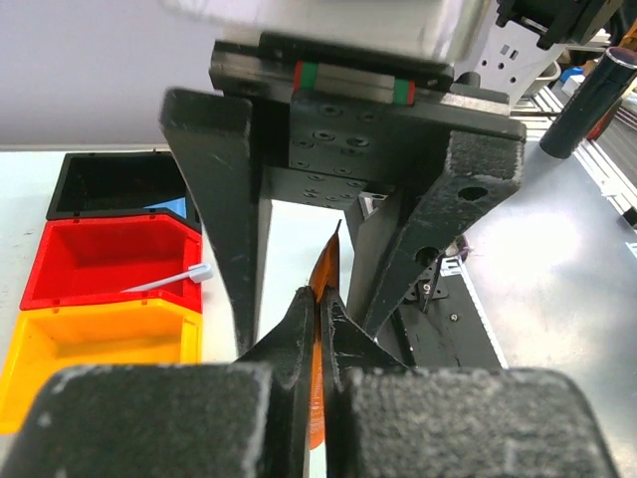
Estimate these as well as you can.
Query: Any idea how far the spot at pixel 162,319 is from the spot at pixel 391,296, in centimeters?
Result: 37.6 centimeters
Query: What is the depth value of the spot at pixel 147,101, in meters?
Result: 0.678 meters
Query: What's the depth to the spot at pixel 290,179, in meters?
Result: 0.154 meters
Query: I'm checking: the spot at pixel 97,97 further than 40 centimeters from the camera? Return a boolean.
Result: true
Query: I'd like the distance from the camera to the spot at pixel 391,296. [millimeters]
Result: 143 millimeters
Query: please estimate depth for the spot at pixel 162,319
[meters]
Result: 0.447 meters
